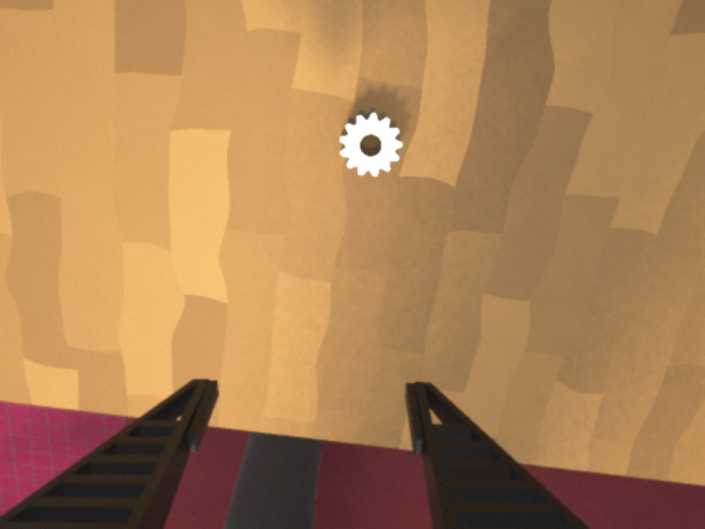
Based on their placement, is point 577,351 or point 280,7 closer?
point 280,7

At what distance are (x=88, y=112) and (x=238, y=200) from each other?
0.072m

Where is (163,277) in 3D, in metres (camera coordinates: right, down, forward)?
(-0.090, 0.006, 0.260)

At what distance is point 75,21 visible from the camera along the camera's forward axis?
218 millimetres

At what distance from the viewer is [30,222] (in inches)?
9.87

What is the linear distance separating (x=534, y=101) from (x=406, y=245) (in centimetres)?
8.2

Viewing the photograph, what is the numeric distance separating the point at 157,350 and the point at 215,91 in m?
0.132

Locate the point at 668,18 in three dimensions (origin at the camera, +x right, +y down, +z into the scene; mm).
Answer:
(124, -96, 214)

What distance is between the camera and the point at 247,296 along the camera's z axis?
263 mm

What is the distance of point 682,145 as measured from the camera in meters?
0.232

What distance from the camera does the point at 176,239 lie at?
252 mm

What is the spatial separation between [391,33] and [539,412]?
0.658ft

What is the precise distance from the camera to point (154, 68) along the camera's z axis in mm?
224

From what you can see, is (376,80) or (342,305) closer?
(376,80)

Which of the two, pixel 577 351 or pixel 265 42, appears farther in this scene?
pixel 577 351

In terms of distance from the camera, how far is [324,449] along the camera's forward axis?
78.5 cm

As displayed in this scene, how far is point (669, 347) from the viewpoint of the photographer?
0.885 ft

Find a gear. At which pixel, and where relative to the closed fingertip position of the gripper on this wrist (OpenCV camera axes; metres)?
(371,153), offset (0.017, -0.073, 0.101)
